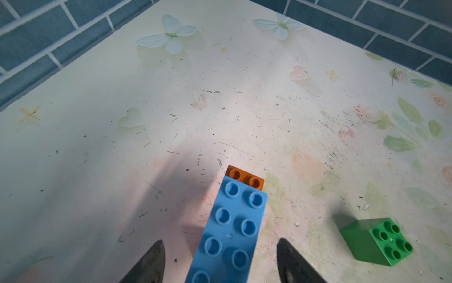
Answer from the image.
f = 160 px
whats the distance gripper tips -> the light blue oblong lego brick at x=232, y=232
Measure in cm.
Something like 1.3 centimeters.
